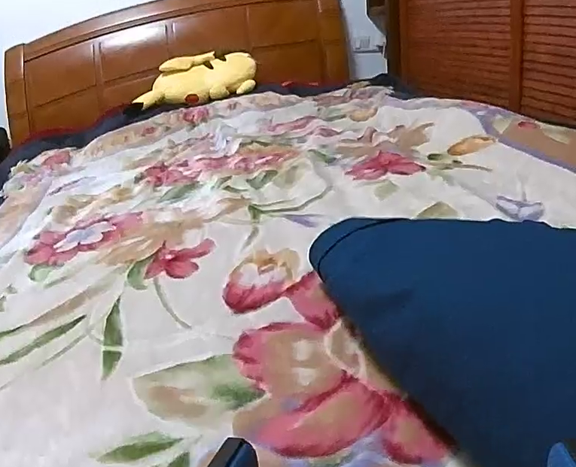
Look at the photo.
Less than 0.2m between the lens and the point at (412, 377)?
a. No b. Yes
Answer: a.
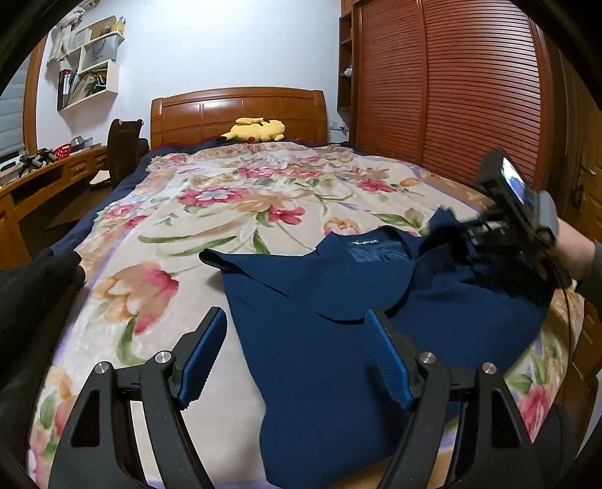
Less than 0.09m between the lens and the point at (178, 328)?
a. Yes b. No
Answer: b.
